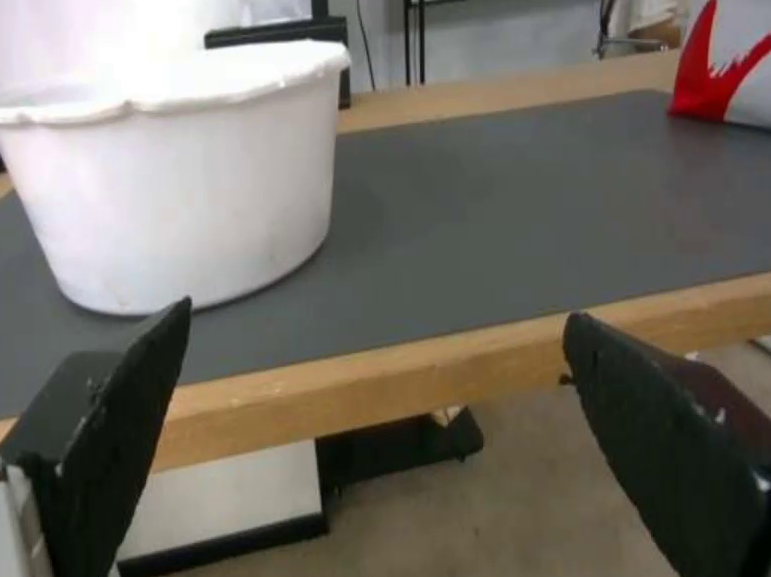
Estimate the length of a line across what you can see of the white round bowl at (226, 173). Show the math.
Physical size ≈ 18.5 cm
Edge pixels: (28, 217), (335, 150)
Size in the image = sqrt((335 - 28)^2 + (217 - 150)^2) = 314 px
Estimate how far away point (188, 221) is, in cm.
26.2
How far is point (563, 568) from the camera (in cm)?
110.0
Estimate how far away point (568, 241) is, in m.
0.325
